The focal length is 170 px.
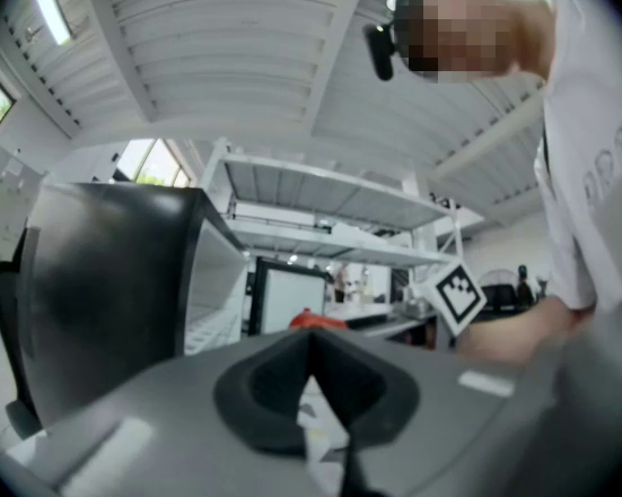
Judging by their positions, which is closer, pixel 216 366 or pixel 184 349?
pixel 216 366

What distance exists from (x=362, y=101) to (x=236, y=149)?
3892 mm

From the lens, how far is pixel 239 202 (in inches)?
55.81

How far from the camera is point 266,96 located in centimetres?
129.5

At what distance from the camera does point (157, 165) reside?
10.621 feet

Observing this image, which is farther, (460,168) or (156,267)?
(460,168)

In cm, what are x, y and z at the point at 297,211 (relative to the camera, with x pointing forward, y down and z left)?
(154.6, -34.0, 12.5)

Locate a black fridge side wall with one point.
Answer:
(115, 293)

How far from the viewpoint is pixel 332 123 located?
1.606 metres

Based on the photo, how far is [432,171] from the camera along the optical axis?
1990 millimetres

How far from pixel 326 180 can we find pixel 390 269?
3300 mm

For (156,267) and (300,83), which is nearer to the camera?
(156,267)

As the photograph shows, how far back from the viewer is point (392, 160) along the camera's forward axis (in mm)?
1846

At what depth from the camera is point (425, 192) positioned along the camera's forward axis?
180.4 centimetres

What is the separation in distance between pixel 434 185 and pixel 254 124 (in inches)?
97.52

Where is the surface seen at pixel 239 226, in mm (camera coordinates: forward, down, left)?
(804, -108, 354)

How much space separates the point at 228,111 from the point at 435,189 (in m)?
2.903

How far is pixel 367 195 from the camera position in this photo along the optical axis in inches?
46.80
